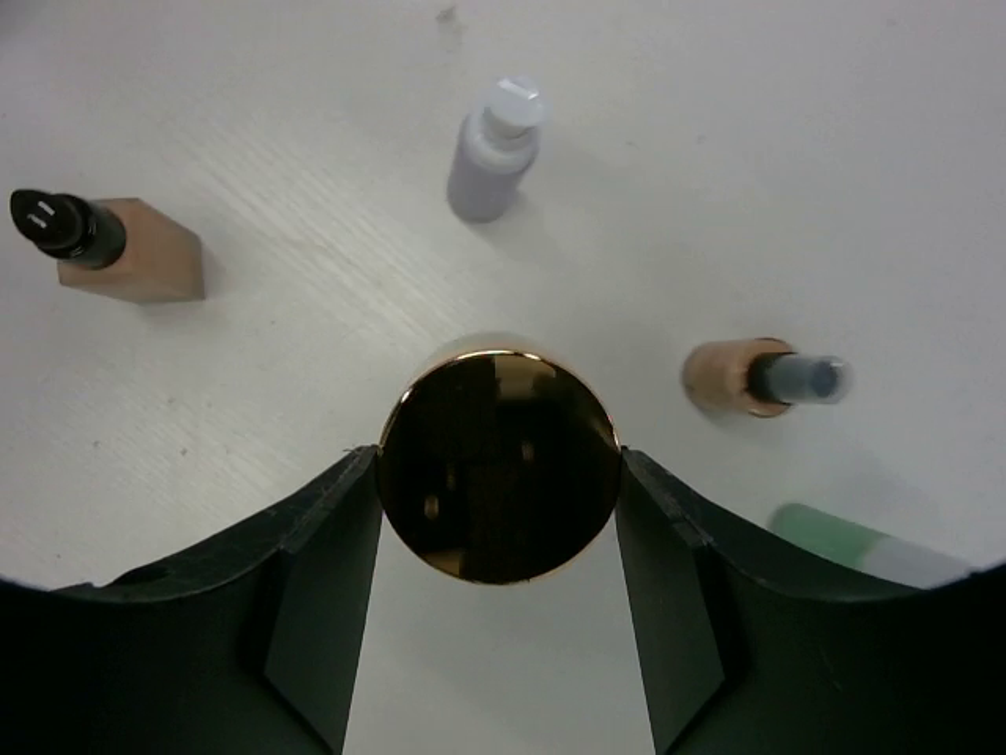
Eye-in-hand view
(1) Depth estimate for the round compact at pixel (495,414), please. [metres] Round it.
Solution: 0.14
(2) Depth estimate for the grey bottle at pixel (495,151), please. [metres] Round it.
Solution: 0.22
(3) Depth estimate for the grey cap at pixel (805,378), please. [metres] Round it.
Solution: 0.23
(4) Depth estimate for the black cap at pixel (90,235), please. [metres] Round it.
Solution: 0.20
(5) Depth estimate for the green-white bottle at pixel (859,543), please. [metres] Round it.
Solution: 0.27
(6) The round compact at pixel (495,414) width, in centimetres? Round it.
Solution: 5
